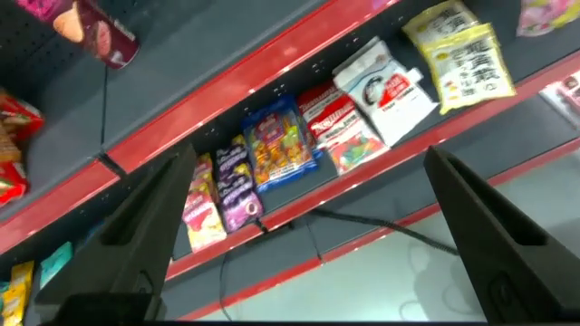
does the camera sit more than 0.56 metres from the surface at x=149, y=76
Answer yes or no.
No.
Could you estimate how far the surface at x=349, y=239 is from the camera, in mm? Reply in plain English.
The camera sees the surface at x=349, y=239 at a depth of 1022 millimetres.
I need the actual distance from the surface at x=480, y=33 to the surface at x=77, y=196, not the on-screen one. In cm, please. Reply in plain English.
The actual distance between the surface at x=480, y=33 and the surface at x=77, y=196 is close to 83.4 centimetres.
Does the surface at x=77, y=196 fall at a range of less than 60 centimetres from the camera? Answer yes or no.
Yes.
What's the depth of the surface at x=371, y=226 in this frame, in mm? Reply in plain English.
From the lens, the surface at x=371, y=226 is about 1004 millimetres away.
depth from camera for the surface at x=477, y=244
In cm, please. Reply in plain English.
The camera is separated from the surface at x=477, y=244 by 9.3 centimetres.
